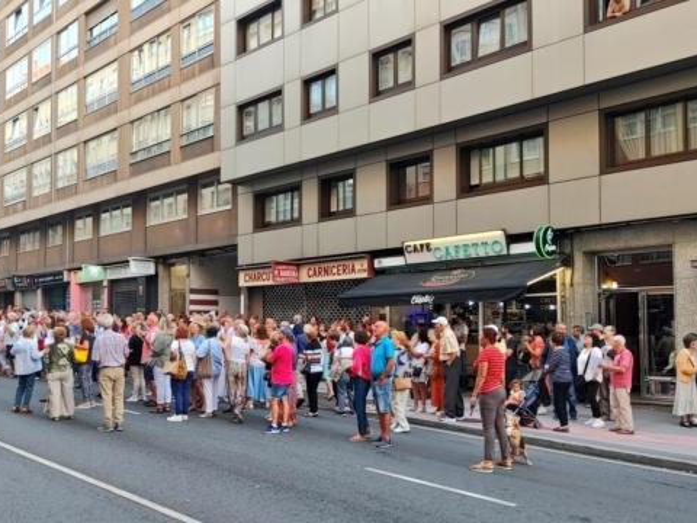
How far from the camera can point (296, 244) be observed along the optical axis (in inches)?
1050

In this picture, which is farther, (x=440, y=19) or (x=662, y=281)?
(x=440, y=19)

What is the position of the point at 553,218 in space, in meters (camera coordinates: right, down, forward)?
(4.45, -0.93, 19.17)

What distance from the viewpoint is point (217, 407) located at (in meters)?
16.5

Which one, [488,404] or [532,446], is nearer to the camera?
[488,404]

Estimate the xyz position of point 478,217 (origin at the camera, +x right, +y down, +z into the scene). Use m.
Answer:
(3.08, -1.05, 20.94)

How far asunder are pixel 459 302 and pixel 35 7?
3383 cm

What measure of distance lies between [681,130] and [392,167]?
27.6ft

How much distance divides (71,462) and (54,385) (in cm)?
431

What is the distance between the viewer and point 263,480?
31.4ft

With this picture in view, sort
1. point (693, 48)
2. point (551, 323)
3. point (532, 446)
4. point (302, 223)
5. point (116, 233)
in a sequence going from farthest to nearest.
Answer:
point (116, 233) → point (302, 223) → point (551, 323) → point (693, 48) → point (532, 446)

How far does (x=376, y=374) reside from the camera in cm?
1282

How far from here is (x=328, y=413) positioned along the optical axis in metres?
17.2

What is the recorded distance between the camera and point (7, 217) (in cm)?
4596

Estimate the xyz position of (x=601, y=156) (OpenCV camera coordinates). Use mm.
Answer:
(5257, -2188, 18432)

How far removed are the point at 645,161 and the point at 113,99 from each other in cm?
2496

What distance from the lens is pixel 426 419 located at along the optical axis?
52.4 feet

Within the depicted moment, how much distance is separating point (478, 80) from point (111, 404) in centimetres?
1164

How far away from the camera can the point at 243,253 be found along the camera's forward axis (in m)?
28.9

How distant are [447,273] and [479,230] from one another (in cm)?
130

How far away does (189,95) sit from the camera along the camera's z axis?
31.5 m

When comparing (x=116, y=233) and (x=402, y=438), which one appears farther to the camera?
(x=116, y=233)

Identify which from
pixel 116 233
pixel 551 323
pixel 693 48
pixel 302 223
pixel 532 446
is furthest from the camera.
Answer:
pixel 116 233
